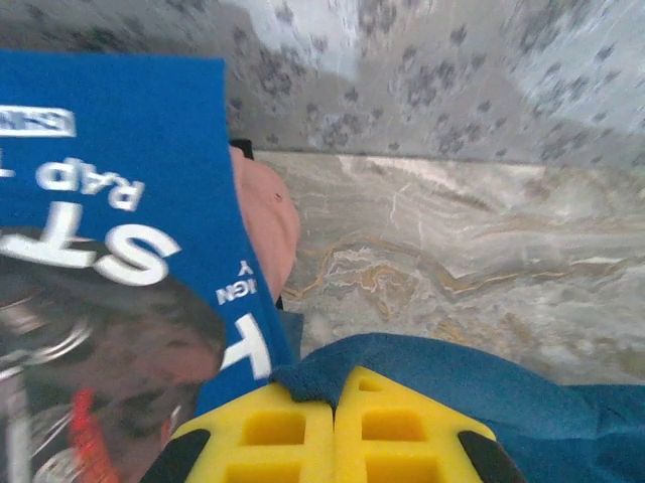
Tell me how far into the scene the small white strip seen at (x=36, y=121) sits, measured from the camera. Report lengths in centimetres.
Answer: 16.2
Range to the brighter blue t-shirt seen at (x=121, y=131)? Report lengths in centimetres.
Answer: 17.8
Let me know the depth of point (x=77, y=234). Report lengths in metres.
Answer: 0.161
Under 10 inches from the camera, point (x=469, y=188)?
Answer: No.
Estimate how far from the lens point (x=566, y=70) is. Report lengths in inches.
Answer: 11.8
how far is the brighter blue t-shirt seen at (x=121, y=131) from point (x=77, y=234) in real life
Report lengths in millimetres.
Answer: 51
